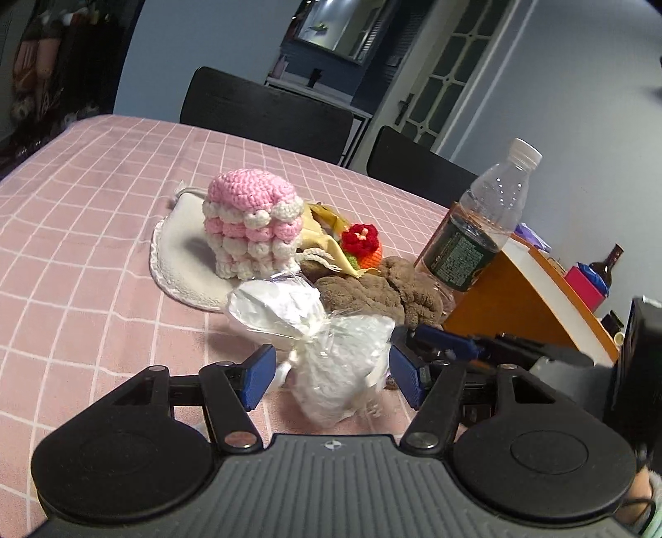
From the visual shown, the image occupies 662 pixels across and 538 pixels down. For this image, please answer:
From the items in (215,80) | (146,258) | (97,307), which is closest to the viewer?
(97,307)

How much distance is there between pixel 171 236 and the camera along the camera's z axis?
0.864 ft

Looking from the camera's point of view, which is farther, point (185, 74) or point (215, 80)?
point (185, 74)

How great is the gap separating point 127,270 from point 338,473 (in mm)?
245

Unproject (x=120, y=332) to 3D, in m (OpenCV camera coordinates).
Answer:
(-0.148, 0.039, 0.175)

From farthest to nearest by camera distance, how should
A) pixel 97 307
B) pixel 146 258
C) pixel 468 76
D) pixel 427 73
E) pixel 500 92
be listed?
pixel 427 73
pixel 468 76
pixel 500 92
pixel 146 258
pixel 97 307

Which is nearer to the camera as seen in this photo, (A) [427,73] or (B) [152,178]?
(B) [152,178]

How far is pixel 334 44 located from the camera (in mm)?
1949

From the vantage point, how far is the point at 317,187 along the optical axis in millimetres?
532

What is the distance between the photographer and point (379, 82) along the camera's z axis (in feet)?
6.461

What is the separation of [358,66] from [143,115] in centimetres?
171.3

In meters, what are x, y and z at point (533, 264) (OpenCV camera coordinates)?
(0.345, -0.020, 0.452)

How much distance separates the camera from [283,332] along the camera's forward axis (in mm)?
175

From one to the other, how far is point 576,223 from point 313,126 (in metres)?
0.855

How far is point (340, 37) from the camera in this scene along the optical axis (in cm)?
191.8

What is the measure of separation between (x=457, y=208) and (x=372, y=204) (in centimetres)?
31.6

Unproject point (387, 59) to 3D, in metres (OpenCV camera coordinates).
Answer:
(0.414, -1.640, 1.895)

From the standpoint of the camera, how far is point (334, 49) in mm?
1974

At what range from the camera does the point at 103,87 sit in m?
2.034

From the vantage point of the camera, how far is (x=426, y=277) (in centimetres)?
31.2

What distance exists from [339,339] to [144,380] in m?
0.109

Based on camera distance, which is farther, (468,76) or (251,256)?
(468,76)

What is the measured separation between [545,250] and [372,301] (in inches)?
34.59
